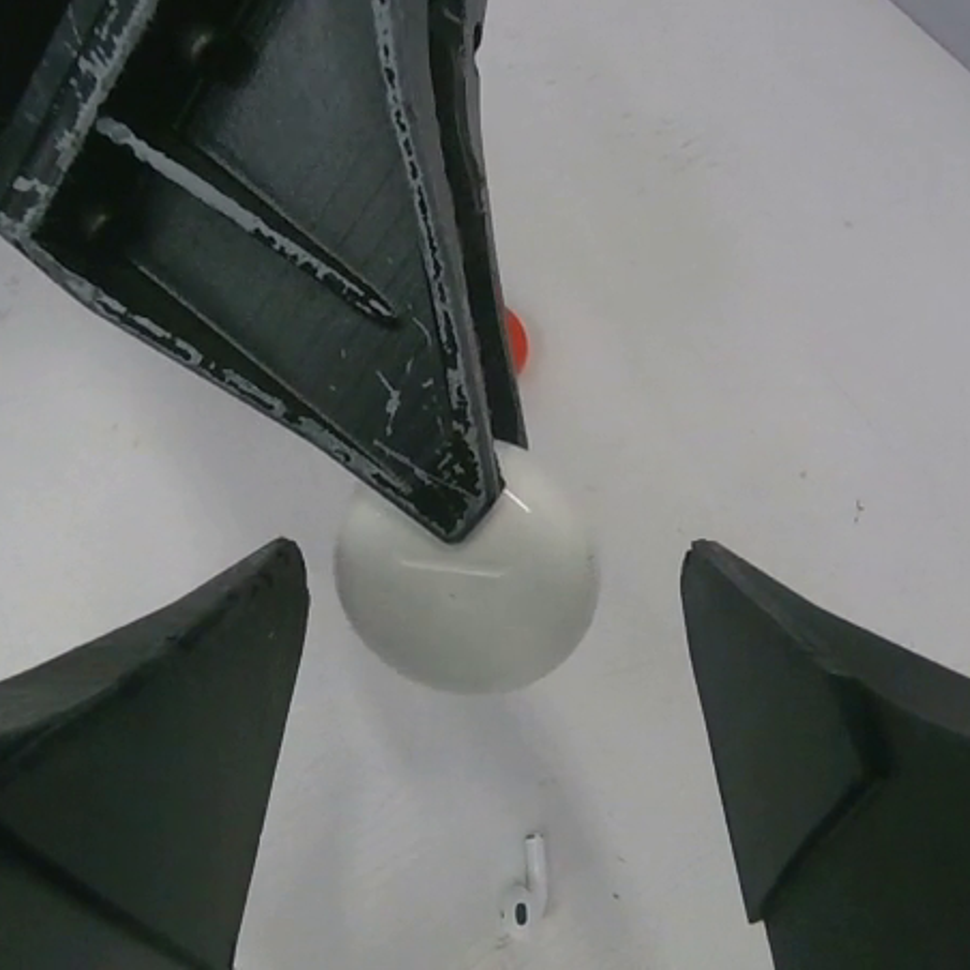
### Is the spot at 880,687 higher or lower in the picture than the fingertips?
Lower.

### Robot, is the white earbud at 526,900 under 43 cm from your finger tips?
Yes.

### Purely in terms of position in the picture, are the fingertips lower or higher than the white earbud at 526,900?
Higher.

